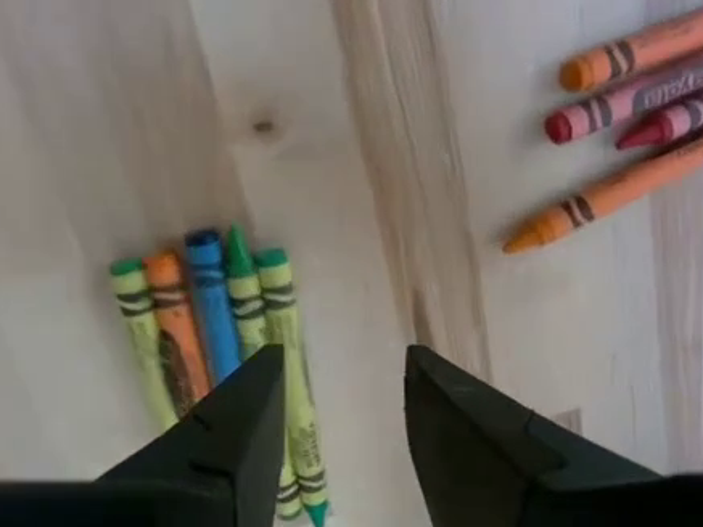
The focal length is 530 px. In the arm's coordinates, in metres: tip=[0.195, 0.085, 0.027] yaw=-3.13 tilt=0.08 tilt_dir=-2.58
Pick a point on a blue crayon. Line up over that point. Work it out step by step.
Blue crayon: pixel (203, 243)
Going straight down, the gripper lands at: (333, 306)
Error right in the image ≈ -0.034 m
Error up in the image ≈ 0.020 m
Image right, in the arm's axes = (cos(yaw), sin(yaw)) = (cos(-3.13), sin(-3.13)) = (-1.000, -0.012)
Image up, in the arm's axes = (-sin(yaw), cos(yaw)) = (0.012, -1.000)
Move = error right × image right + error up × image up = -0.034 × (-1.000, -0.012) + 0.020 × (0.012, -1.000) = (0.034, -0.020) m
Goal = tip + move = (0.195, 0.085) + (0.034, -0.020) = (0.229, 0.065) m
Length of the move = √(0.034² + (-0.020)²) = 0.039 m
Lined up to begin with (within 0.02 m)? 0.039 ≥ 0.02, so no
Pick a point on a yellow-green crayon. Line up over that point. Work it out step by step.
Yellow-green crayon: pixel (271, 259)
Going straight down, the gripper lands at: (333, 306)
Error right in the image ≈ -0.017 m
Error up in the image ≈ 0.015 m
Image right, in the arm's axes = (cos(yaw), sin(yaw)) = (cos(-3.13), sin(-3.13)) = (-1.000, -0.012)
Image up, in the arm's axes = (-sin(yaw), cos(yaw)) = (0.012, -1.000)
Move = error right × image right + error up × image up = -0.017 × (-1.000, -0.012) + 0.015 × (0.012, -1.000) = (0.017, -0.015) m
Goal = tip + move = (0.195, 0.085) + (0.017, -0.015) = (0.212, 0.070) m
Length of the move = √(0.017² + (-0.015)²) = 0.023 m
Lined up to begin with (within 0.02 m)? 0.023 ≥ 0.02, so no
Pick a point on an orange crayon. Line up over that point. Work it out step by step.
Orange crayon: pixel (624, 187)
Going straight down, the gripper lands at: (333, 306)
Error right in the image ≈ 0.079 m
Error up in the image ≈ 0.034 m
Image right, in the arm's axes = (cos(yaw), sin(yaw)) = (cos(-3.13), sin(-3.13)) = (-1.000, -0.012)
Image up, in the arm's axes = (-sin(yaw), cos(yaw)) = (0.012, -1.000)
Move = error right × image right + error up × image up = 0.079 × (-1.000, -0.012) + 0.034 × (0.012, -1.000) = (-0.079, -0.035) m
Goal = tip + move = (0.195, 0.085) + (-0.079, -0.035) = (0.116, 0.050) m
Length of the move = √((-0.079)² + (-0.035)²) = 0.086 m
Lined up to begin with (within 0.02 m)? 0.086 ≥ 0.02, so no
